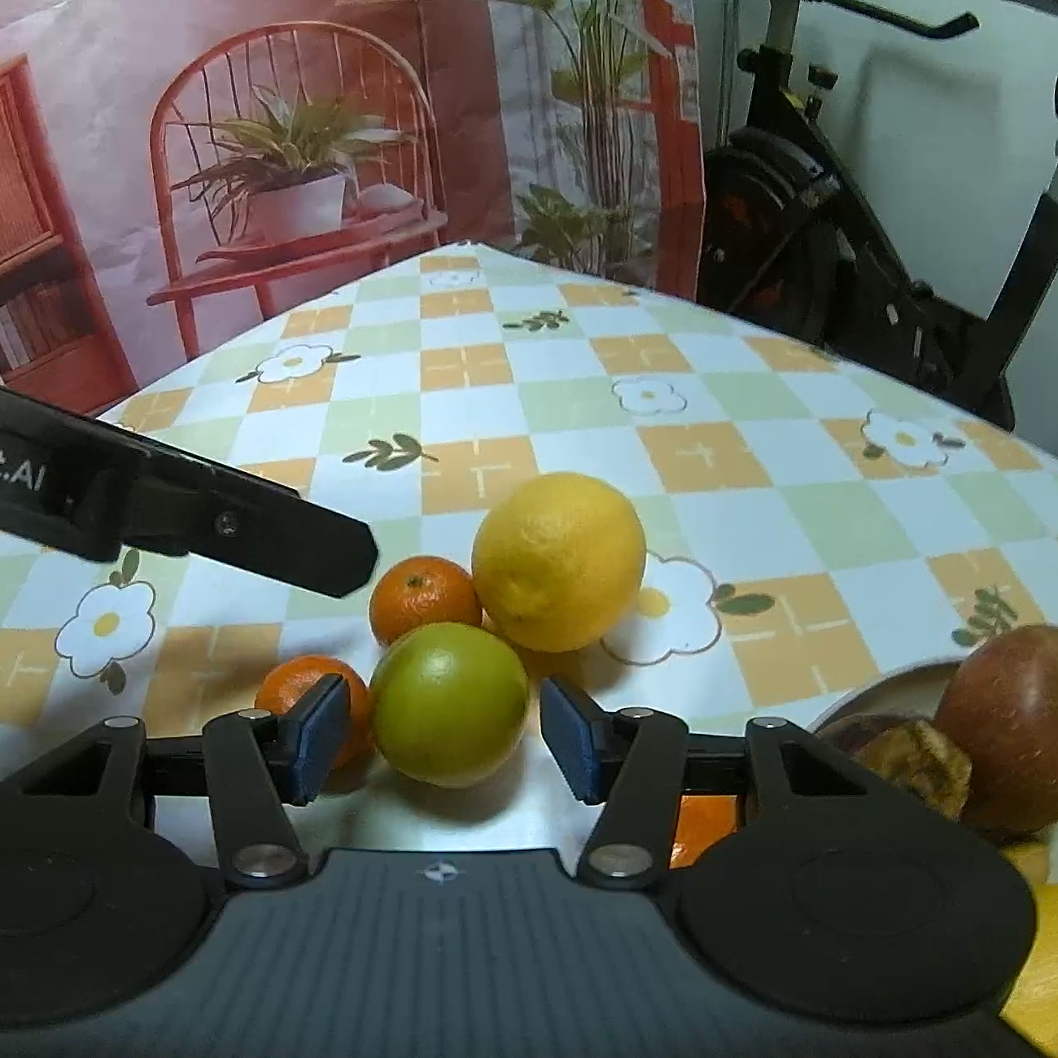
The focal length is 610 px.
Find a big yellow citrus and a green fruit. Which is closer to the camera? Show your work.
Big yellow citrus: pixel (558, 562), depth ≈ 16.9 cm
Green fruit: pixel (448, 704), depth ≈ 12.9 cm
Compare the depths: 12.9 < 16.9
Answer: green fruit
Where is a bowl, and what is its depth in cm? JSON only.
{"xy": [877, 690], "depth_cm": 14.1}
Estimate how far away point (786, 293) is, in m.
0.923
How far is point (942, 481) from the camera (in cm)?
23.3
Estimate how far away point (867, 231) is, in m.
0.700
